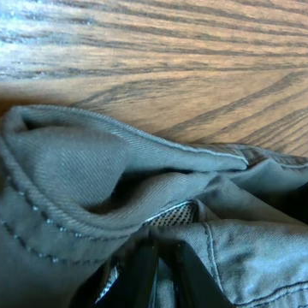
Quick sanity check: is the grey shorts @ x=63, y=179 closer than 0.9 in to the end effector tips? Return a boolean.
false
